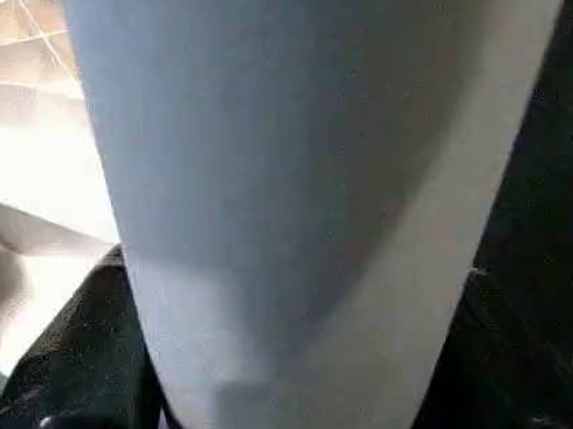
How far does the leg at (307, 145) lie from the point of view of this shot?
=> 48 mm, roughly.
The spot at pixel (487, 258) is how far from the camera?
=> It's 219 mm away.
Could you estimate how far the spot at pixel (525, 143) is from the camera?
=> It's about 264 mm away.
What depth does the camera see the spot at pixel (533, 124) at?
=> Looks like 273 mm.
